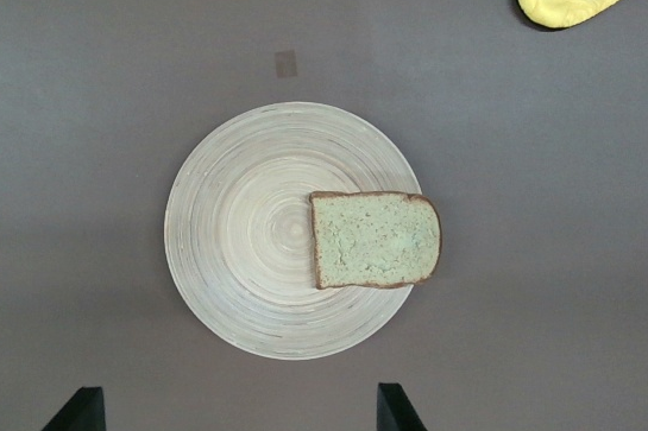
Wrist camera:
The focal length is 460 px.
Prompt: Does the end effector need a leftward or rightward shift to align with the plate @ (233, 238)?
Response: left

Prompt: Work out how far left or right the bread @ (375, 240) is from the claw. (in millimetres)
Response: right 126 mm

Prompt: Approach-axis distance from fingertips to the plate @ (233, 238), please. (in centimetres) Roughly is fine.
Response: 39 cm

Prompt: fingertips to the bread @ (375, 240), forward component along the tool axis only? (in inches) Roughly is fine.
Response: 14 in

